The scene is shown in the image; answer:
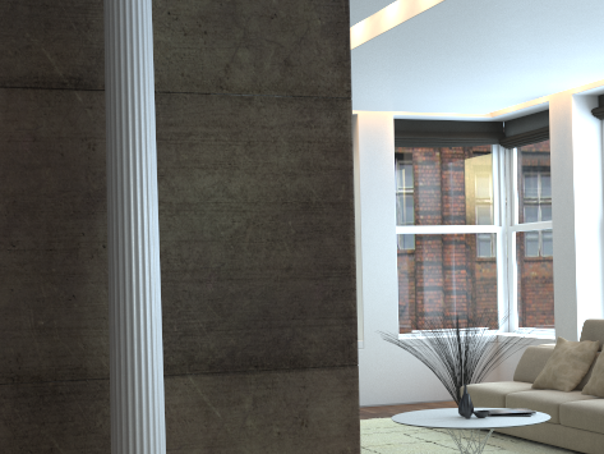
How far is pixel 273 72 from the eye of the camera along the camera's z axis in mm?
4188

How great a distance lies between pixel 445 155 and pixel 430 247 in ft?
3.36

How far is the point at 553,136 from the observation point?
11.0 m

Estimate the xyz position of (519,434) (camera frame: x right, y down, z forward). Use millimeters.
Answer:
(1700, 1620, 8801)

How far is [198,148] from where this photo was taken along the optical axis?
4076 mm

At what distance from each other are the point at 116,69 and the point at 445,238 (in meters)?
8.87

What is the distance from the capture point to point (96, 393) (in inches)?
154

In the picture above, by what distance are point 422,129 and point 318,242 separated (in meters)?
8.13

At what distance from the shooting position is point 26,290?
385 cm

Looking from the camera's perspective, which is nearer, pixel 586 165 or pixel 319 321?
pixel 319 321

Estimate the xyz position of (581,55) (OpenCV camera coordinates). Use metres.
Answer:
(2.16, -1.32, 8.81)

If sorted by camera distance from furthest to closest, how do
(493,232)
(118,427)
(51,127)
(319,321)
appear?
(493,232), (319,321), (51,127), (118,427)

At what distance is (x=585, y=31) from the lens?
7.92 metres

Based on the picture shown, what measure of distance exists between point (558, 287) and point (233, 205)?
7396 mm

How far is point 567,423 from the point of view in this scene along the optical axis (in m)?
8.14

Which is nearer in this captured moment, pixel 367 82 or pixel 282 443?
pixel 282 443

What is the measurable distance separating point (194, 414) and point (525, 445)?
16.7 feet

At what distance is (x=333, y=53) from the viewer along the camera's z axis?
4269 mm

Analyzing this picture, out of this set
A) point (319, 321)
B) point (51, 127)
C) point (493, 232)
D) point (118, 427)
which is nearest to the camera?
point (118, 427)

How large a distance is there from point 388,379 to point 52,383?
8.02 meters

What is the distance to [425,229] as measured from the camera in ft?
40.1

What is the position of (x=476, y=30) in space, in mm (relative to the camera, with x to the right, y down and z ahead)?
(1196, -1341, 7796)

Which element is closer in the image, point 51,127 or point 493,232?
point 51,127
